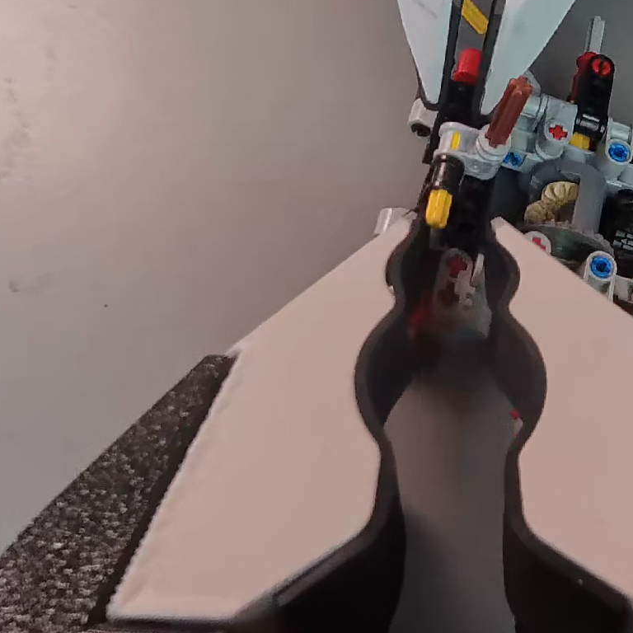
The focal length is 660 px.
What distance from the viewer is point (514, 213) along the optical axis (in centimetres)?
15.8

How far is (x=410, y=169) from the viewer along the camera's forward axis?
0.591 ft

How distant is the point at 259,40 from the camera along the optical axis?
0.632ft

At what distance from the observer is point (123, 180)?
0.588ft

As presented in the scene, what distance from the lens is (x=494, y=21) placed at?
13.2cm

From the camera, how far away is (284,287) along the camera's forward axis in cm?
17.0

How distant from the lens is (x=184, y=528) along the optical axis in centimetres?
7.7
